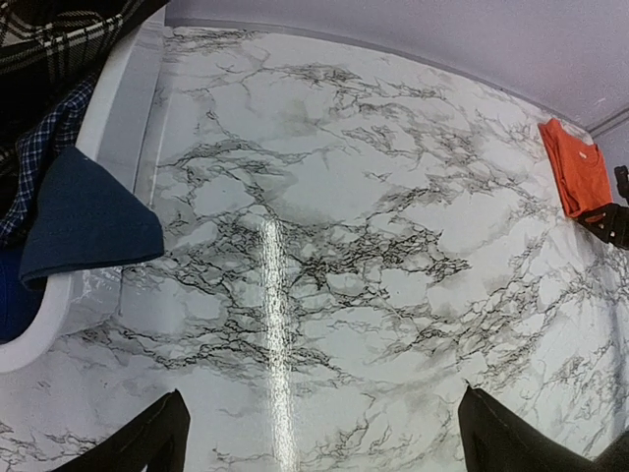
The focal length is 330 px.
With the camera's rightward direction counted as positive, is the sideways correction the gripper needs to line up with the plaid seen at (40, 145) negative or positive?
negative
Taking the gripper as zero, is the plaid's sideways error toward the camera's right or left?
left
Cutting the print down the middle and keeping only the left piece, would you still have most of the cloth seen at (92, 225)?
yes
